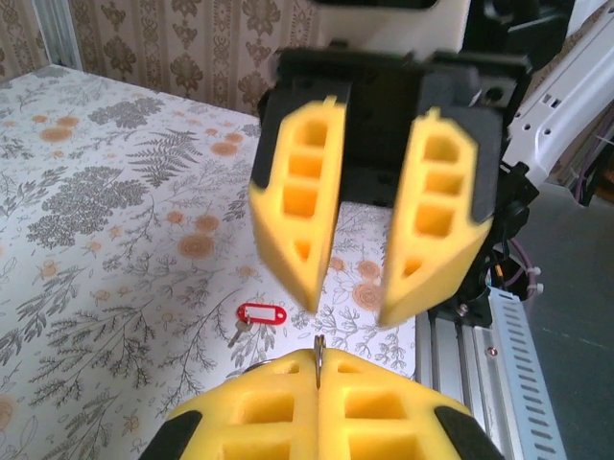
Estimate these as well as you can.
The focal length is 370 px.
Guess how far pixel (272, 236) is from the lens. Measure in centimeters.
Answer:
It's 10.7 cm away.
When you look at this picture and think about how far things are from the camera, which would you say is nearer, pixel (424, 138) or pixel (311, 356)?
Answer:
Pixel (311, 356) is closer.
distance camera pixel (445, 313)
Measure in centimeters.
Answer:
About 40.8 cm.
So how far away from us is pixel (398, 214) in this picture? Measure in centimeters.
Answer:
Close to 10.7 cm.
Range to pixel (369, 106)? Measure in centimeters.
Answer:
I'd say 14.1 cm.
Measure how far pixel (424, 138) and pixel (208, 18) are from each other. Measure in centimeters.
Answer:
~67.7 cm
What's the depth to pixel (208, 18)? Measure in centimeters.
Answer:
Approximately 65.6 cm.
